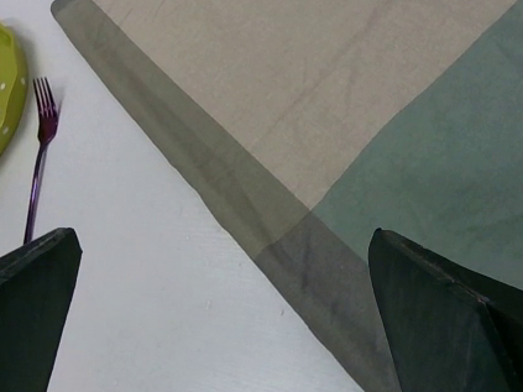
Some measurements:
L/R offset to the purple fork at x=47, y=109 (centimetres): 16.5 left
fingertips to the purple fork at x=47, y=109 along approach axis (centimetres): 26.0
